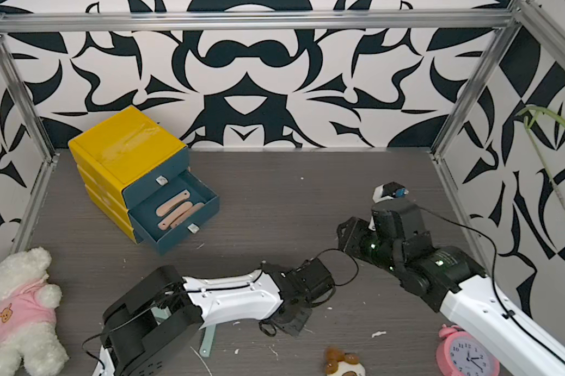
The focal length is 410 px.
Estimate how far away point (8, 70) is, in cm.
101.9
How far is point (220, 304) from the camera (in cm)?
54.3
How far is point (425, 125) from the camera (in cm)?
120.2
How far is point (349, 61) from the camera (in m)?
1.058
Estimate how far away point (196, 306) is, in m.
0.511
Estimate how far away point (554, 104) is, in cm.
84.1
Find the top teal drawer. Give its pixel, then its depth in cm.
(172, 169), 90.7 cm
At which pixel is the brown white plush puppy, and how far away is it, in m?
(346, 372), 0.802 m
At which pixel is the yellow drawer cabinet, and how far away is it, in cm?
(120, 150), 93.3 cm
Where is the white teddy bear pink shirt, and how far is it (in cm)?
(5, 267), 88.1 cm
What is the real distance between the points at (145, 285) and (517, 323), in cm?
44.7
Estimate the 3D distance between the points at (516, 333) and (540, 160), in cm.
54.5
